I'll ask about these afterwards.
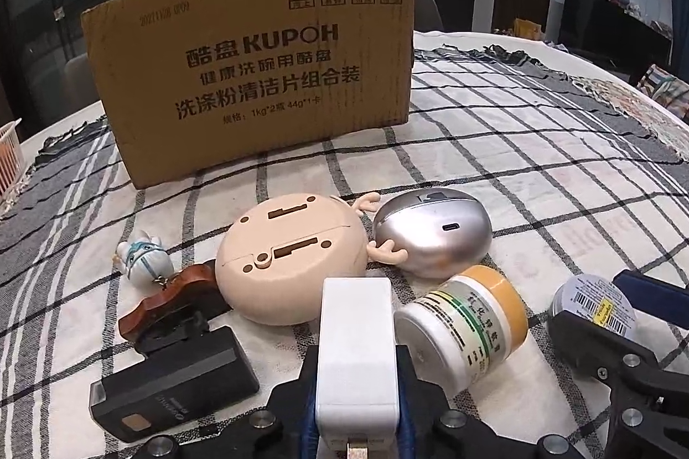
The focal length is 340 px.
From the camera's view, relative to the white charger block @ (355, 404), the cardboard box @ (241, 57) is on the left.
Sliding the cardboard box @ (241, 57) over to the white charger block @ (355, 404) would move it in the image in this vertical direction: down.
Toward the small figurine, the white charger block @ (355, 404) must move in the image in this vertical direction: up.
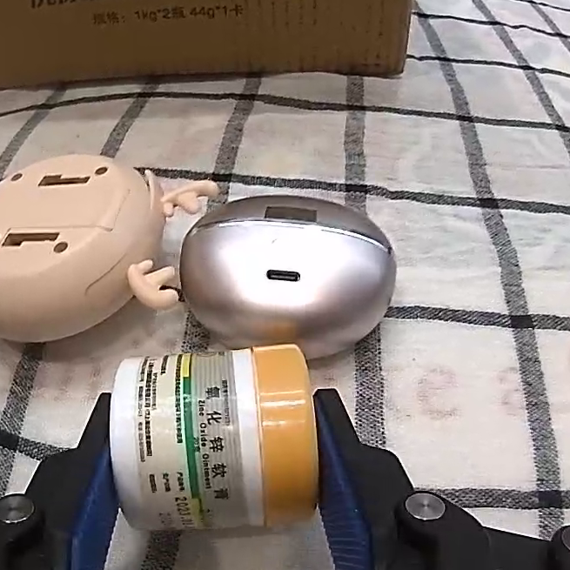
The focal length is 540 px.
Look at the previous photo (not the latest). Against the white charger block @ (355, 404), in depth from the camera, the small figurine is farther.
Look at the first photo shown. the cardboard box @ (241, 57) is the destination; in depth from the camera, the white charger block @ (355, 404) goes farther
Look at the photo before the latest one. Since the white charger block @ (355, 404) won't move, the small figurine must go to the right in the image to meet it.
